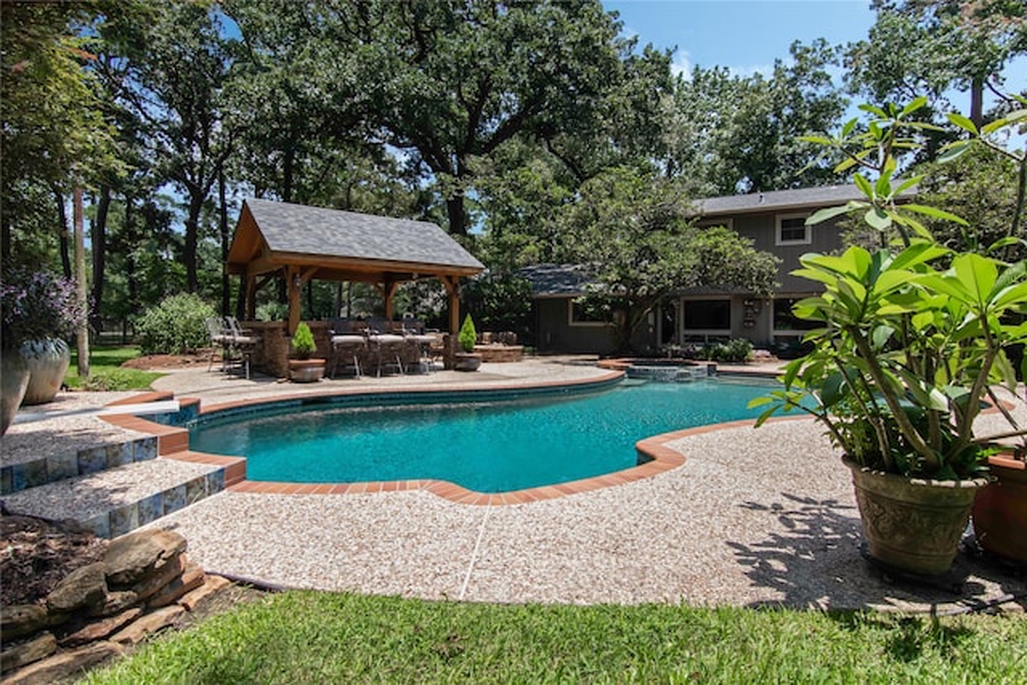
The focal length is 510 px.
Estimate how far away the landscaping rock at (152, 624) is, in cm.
229.1
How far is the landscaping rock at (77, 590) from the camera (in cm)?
214.6
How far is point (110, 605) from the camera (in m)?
2.238
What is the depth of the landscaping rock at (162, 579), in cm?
241.5
